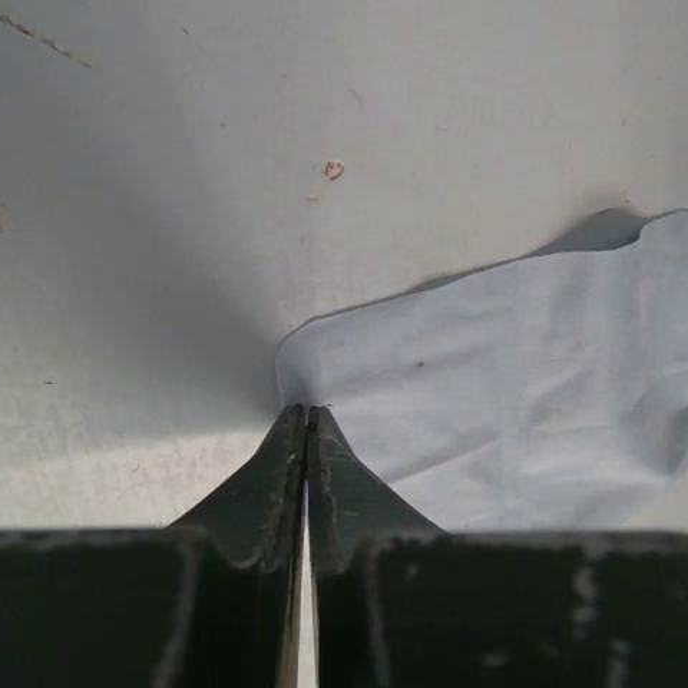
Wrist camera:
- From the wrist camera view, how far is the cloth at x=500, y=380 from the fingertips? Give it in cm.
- I'd put it at 5.8cm.
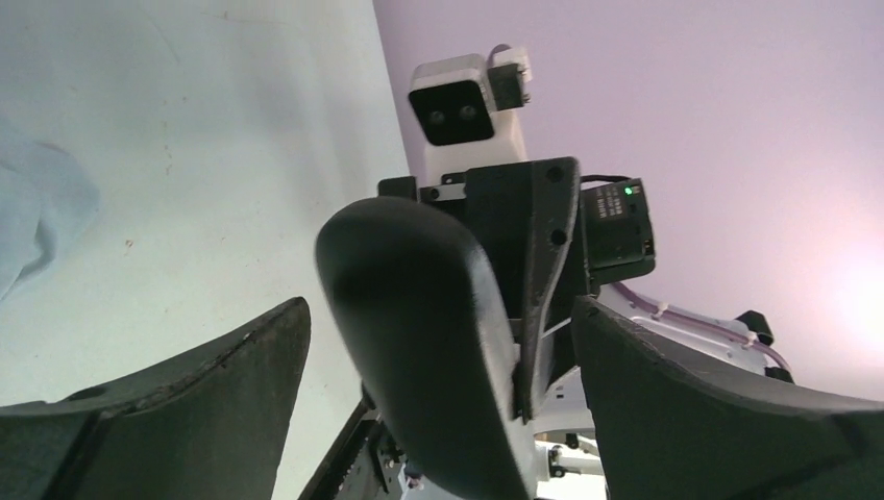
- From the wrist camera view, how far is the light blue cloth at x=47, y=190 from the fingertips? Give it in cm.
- I'd put it at 20.7cm.
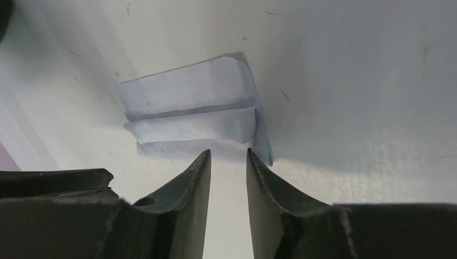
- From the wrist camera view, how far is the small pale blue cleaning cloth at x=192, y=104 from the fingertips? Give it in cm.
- I'd put it at 4.5cm.
